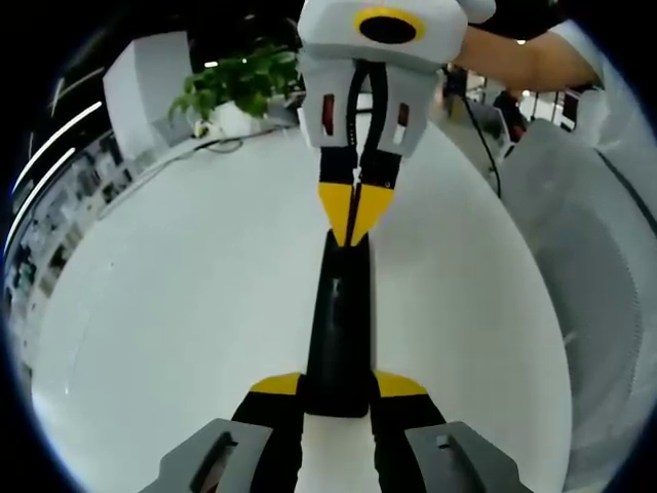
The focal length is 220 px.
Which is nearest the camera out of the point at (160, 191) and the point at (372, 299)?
point at (372, 299)

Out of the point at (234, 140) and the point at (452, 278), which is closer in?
point at (452, 278)

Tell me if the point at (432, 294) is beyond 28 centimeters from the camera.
No.

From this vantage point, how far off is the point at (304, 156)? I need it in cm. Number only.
35.7

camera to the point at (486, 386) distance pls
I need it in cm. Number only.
10.9

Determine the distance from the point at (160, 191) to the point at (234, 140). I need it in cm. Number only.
28.7

